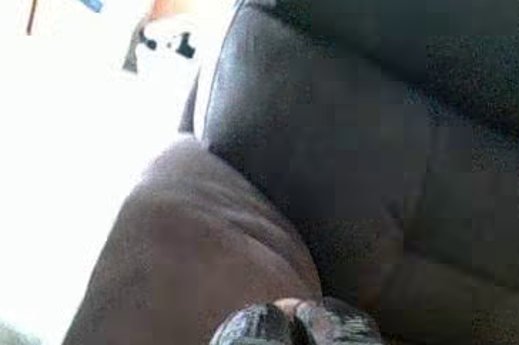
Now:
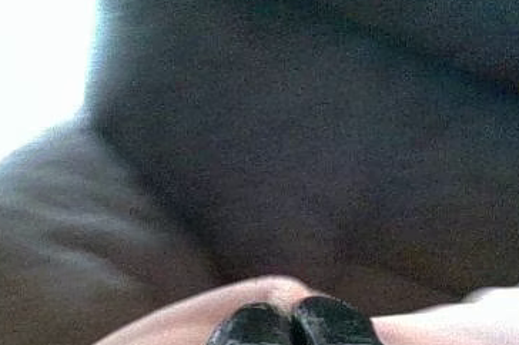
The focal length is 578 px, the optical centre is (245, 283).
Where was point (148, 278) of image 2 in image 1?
[291, 260]
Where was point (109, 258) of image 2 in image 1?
[266, 243]
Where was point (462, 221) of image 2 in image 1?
[487, 224]
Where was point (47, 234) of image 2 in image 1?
[227, 223]
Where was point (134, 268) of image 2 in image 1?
[282, 252]
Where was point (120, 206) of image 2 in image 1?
[256, 208]
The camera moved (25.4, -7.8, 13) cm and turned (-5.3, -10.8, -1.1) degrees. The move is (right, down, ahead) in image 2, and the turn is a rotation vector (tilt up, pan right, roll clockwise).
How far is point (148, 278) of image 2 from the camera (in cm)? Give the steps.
Same point in image 1: (291, 260)
Lens distortion: small
With the camera's turn undone = (291, 260) rotated by (5.3, 10.8, 1.1) degrees = (406, 206)
Parallax in x = 406 − 148 = 258 px
Pixels from centre = 406 − 245 = 161 px
Depth = (focal length × move right − pixels from centre × move ahead) / parallax = (578 × 25.4 − 161 × 13) / 258 = (14681.2 − 2093) / 258 = 12588.2 / 258 = 48.8 cm
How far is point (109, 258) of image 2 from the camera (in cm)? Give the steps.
Same point in image 1: (266, 243)
Lens distortion: small
With the camera's turn undone = (266, 243) rotated by (5.3, 10.8, 1.1) degrees = (379, 188)
Parallax in x = 379 − 109 = 270 px
Pixels from centre = 379 − 245 = 134 px
Depth = (focal length × move right − pixels from centre × move ahead) / parallax = (578 × 25.4 − 134 × 13) / 270 = (14681.2 − 1742) / 270 = 12939.2 / 270 = 47.9 cm
